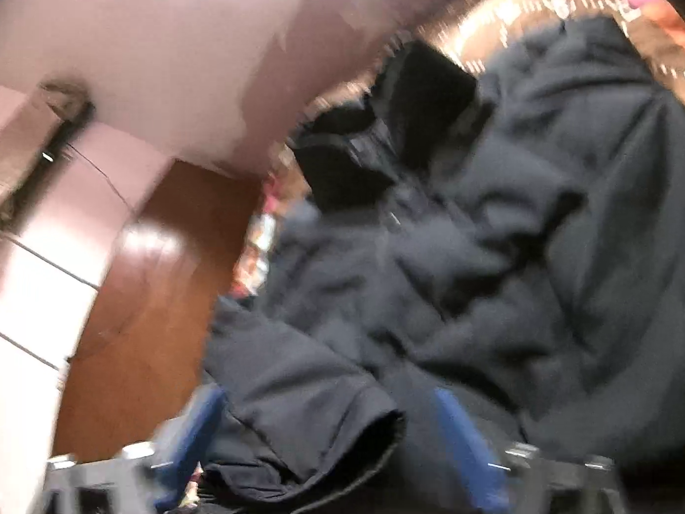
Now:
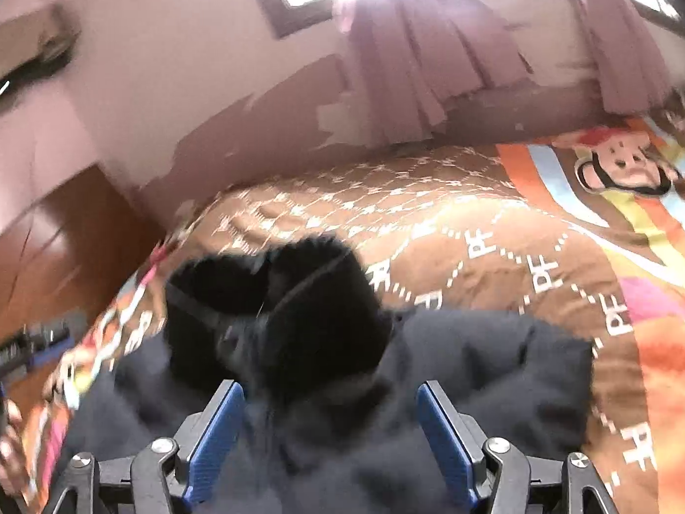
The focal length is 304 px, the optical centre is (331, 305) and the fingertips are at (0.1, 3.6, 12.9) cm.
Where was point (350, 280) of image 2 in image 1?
[427, 53]
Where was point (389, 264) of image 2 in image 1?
[458, 58]
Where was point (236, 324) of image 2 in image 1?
[362, 137]
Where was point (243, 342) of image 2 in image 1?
[374, 149]
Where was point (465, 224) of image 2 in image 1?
[493, 10]
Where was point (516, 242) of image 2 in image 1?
out of view
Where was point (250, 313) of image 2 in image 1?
[369, 126]
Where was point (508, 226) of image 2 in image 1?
out of view
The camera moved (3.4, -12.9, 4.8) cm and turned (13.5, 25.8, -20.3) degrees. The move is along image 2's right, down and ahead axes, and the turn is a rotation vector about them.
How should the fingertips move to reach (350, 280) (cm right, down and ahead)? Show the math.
In image 1: (427, 53)
Lens distortion: too large to triangulate
Depth by eye ≈ 22.2 cm
Right of the camera = (x − centre x) × depth ÷ focal length = (350 − 331) × 22.2 ÷ 304 = 1.4 cm
Down from the camera = (y − centre y) × depth ÷ focal length = (280 − 305) × 22.2 ÷ 304 = -1.8 cm
From the fingertips = (right, down, depth) − fingertips = (1.4, -1.8, 22.2) − (0.1, 3.6, 12.9) = (1.3, -5.4, 9.3) cm
Between the fingers? no
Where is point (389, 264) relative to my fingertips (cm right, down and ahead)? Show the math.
In image 1: (458, 58)
Lens distortion: too large to triangulate
Depth by eye ≈ 30.2 cm
Right of the camera ≈ 5.9 cm
Down from the camera ≈ -4.2 cm
From the fingertips = (right, down, depth) − fingertips = (5.9, -4.2, 30.2) − (0.1, 3.6, 12.9) = (5.8, -7.8, 17.3) cm
Between the fingers? no
